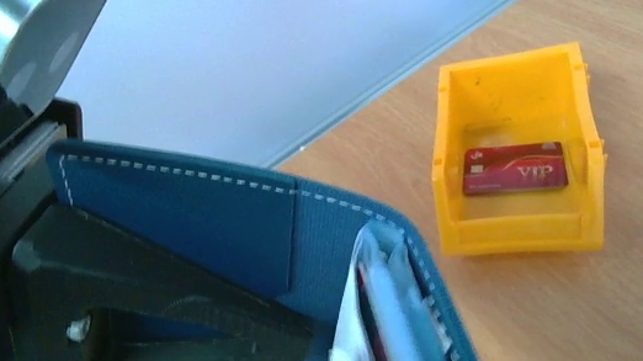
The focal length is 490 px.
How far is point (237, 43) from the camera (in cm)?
54.5
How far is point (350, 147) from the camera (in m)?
0.551
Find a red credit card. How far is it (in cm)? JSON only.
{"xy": [516, 168], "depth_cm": 44.6}
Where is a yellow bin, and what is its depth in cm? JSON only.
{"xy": [524, 97], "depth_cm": 45.5}
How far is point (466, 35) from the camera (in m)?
0.595
